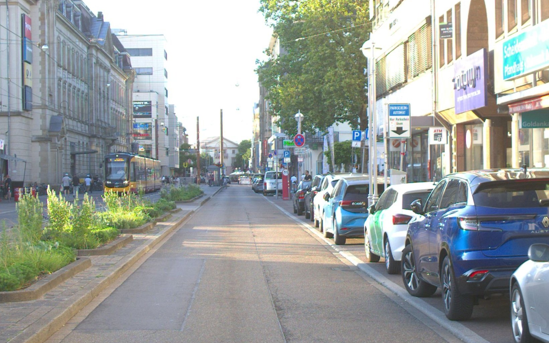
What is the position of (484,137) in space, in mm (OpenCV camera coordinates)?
(7049, -1145, 38742)

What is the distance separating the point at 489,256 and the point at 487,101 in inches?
771

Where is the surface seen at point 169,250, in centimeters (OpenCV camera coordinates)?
(-224, 167, 2442)

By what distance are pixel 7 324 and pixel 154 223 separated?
21.5 meters

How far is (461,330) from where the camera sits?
39.2ft

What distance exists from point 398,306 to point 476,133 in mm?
24001

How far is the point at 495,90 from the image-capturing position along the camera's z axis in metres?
30.1

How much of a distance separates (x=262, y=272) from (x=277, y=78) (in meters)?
55.4

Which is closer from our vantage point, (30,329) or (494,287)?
(30,329)

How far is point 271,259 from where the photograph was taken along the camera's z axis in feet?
73.1

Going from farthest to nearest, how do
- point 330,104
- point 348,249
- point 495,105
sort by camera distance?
point 330,104, point 495,105, point 348,249

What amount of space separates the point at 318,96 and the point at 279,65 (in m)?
8.00

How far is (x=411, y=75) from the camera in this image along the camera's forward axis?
1803 inches

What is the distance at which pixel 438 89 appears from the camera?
132ft

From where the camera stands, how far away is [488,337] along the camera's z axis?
37.6ft

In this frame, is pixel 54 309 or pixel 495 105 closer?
pixel 54 309

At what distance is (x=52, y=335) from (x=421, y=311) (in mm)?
4993

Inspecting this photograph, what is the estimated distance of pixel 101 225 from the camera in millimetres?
26211

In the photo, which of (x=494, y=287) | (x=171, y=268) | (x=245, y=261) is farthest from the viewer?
(x=245, y=261)

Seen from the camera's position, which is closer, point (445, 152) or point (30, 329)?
point (30, 329)

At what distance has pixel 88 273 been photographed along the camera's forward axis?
1731cm

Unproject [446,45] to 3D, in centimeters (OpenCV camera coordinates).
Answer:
(574, -420, 3846)

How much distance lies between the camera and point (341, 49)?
232 ft
